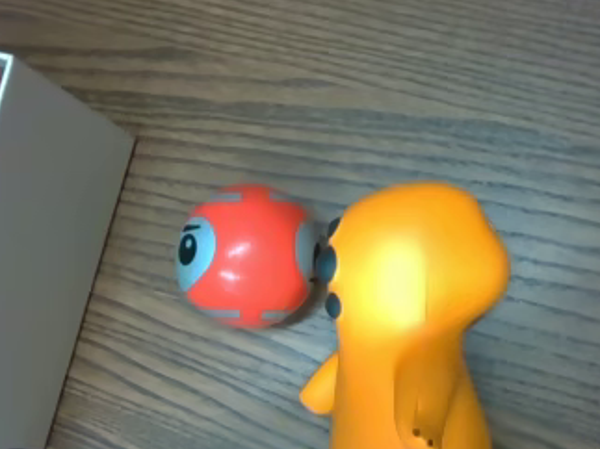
Ignoring the half of the frame that the painted eye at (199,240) is in, which half remains to look at, right or left?

right

Suppose the image is mirrored so that its top and bottom trade places. Is the painted eye then on the left or right side?

left

